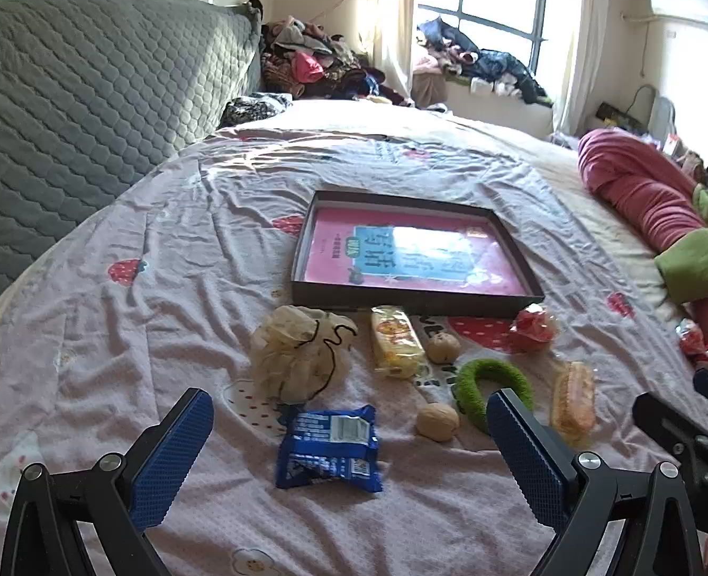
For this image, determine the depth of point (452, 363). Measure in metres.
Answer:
approximately 0.309 metres
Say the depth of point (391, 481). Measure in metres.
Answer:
approximately 0.209 metres
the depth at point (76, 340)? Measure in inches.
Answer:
approximately 10.2 inches
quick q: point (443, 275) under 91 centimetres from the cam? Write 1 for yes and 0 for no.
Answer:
1
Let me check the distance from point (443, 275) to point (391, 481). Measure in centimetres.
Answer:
approximately 27.1 centimetres
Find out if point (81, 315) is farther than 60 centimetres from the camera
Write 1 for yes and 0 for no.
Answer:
0
